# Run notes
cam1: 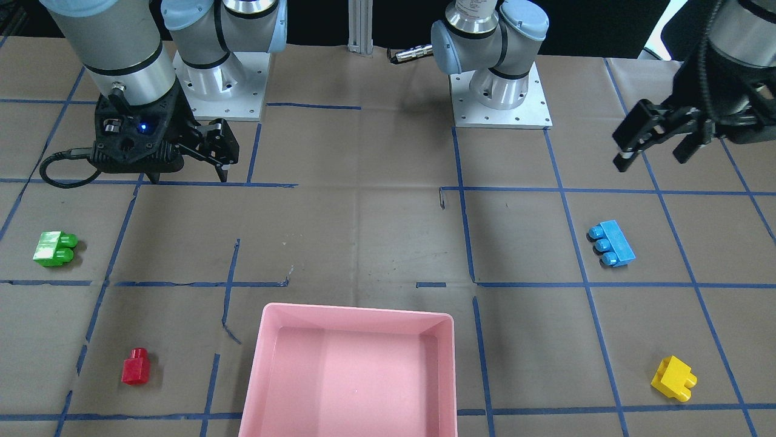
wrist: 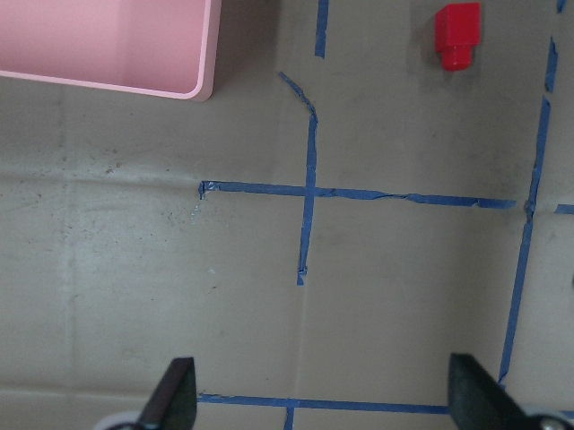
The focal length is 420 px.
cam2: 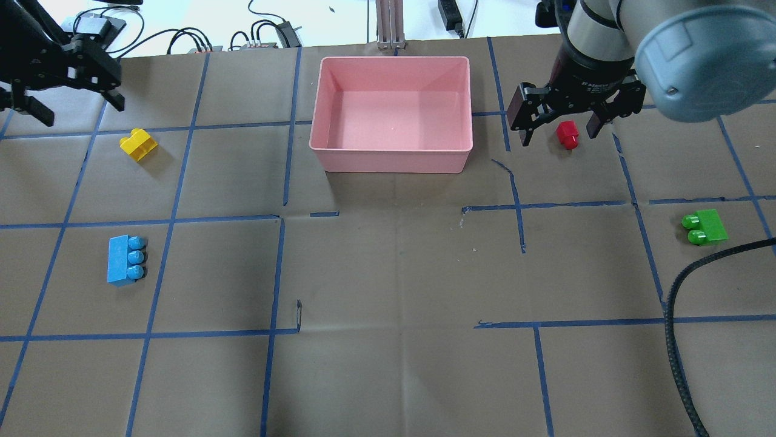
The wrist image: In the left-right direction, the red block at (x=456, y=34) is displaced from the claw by 14.2 cm right.
